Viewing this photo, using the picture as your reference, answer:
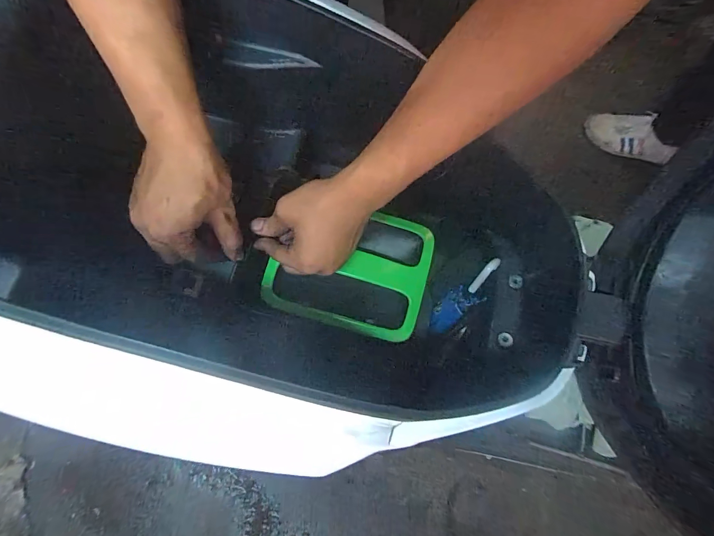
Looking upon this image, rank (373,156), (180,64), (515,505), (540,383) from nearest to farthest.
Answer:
(180,64) → (373,156) → (540,383) → (515,505)

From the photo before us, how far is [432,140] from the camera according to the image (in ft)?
0.89

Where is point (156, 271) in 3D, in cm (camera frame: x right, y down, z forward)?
(-20.4, 0.4, 34.7)

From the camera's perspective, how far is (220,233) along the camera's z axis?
0.32 m

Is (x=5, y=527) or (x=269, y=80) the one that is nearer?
(x=269, y=80)

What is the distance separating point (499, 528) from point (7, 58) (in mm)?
1056

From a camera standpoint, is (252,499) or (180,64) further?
(252,499)

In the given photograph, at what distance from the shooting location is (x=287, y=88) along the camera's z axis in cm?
37.5

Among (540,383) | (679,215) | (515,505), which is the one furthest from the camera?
(515,505)

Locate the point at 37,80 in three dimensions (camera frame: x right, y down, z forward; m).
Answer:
(-0.235, -0.138, 0.251)

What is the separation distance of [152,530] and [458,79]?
110.2 centimetres

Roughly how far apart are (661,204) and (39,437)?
1.30 metres

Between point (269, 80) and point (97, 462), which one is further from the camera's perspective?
point (97, 462)

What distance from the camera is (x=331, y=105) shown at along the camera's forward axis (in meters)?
0.39

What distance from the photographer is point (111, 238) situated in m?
0.32

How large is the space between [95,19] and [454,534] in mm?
1010

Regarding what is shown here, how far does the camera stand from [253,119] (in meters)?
0.37

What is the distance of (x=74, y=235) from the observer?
28.7cm

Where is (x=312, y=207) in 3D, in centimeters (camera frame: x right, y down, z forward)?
(-4.0, -5.4, 30.3)

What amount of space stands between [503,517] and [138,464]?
0.88m

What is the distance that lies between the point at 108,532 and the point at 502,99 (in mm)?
1175

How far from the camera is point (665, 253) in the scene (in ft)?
1.07

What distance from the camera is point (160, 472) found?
2.756ft
